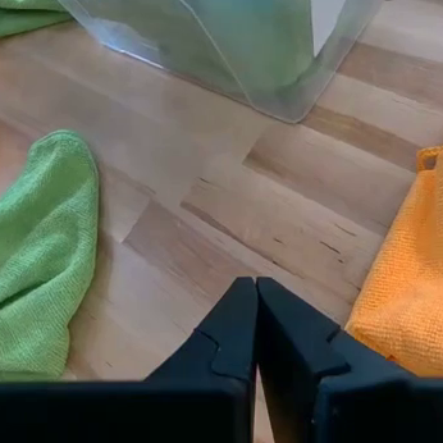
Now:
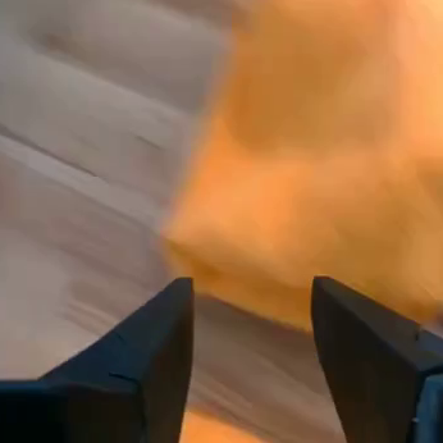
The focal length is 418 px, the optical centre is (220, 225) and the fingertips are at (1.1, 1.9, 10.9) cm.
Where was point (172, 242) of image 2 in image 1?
[363, 334]
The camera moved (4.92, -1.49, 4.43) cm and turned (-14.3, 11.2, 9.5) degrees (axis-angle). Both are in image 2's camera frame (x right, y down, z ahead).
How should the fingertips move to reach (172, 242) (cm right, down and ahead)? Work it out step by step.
Same point in image 1: (363, 334)
Lens distortion: small
Without the rotation = (363, 334) rotated by (14.3, -11.2, -9.5) degrees = (280, 208)
Parallax in x = 280 - 172 = 108 px
Pixels from centre = 280 - 220 = 60 px
Depth = (focal length * move right - pixels from centre * move ahead) / parallax = (418 * 4.92 - 60 * 4.43) / 108 = (2056.56 - 265.8) / 108 = 1790.76 / 108 = 16.6 cm
Right of the camera = (x - centre x) * depth / focal length = (172 - 220) * 16.6 / 418 = -1.9 cm
Down from the camera = (y - centre y) * depth / focal length = (242 - 225) * 16.6 / 418 = 0.7 cm
Offset = (right, down, depth) - fingertips = (-1.9, 0.7, 16.6) - (1.1, 1.9, 10.9) = (-3.0, -1.2, 5.7) cm
Between the fingers? no
